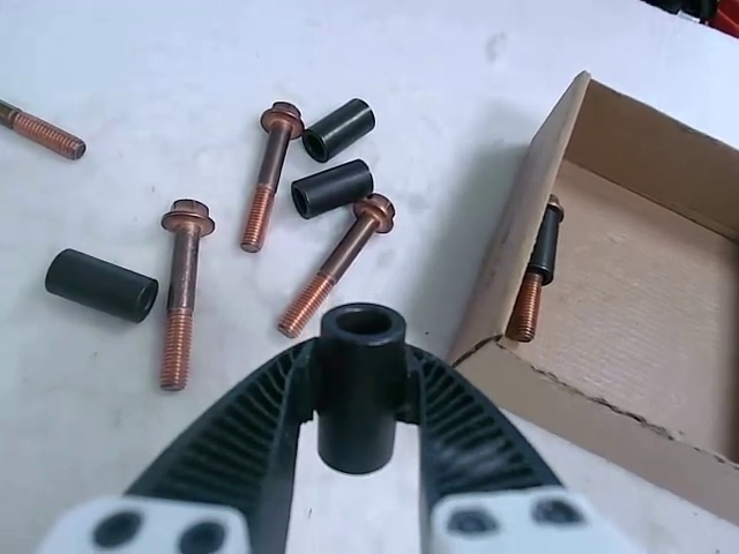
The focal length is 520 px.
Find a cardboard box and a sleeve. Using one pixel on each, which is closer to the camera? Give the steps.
Cardboard box: pixel (520, 231), depth ~ 20.9 cm
Sleeve: pixel (360, 421), depth ~ 12.3 cm
Comparison: 12.3 < 20.9
Answer: sleeve
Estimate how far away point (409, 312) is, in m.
0.231
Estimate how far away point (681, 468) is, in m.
0.196
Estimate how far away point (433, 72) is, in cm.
30.7
